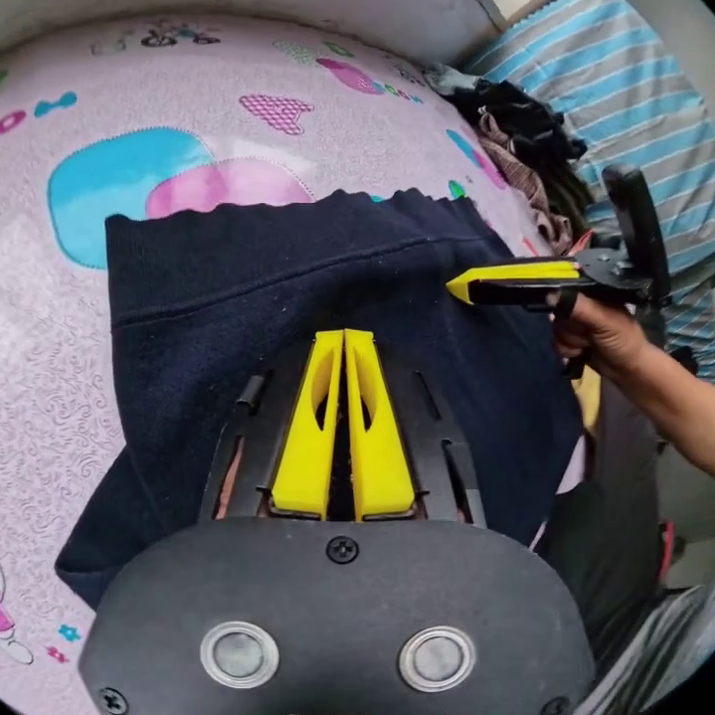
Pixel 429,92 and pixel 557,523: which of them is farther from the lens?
pixel 429,92
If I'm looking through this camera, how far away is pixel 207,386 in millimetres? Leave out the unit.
156
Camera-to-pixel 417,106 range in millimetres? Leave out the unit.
567
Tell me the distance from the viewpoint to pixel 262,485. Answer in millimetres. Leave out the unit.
65
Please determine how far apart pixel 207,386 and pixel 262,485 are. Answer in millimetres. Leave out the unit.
114
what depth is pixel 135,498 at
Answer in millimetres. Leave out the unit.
122
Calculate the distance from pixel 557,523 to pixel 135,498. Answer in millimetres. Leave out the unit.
545
